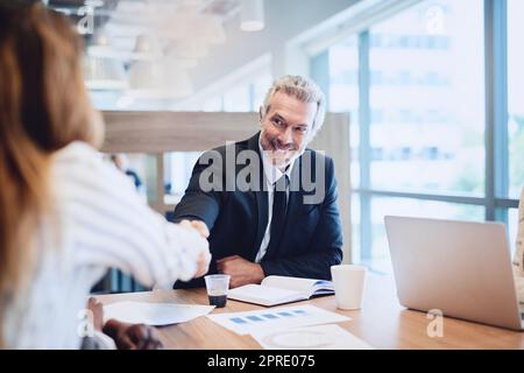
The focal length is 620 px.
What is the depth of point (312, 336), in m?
1.303
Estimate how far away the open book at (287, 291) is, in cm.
175.6
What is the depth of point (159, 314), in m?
1.555
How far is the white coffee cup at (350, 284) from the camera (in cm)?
158.7
